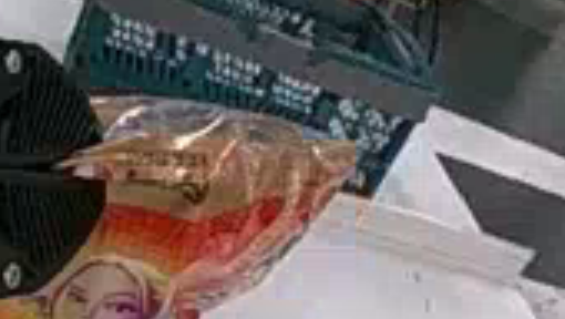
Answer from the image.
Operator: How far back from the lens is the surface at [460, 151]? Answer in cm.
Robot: 335.6 cm
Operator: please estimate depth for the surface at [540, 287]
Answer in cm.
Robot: 252.2 cm
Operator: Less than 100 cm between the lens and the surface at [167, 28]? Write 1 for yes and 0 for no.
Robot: 1
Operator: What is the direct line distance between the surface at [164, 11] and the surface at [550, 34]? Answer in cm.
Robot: 782.0 cm
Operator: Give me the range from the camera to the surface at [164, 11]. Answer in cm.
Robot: 55.4 cm
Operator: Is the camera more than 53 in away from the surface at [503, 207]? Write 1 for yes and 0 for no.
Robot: 1
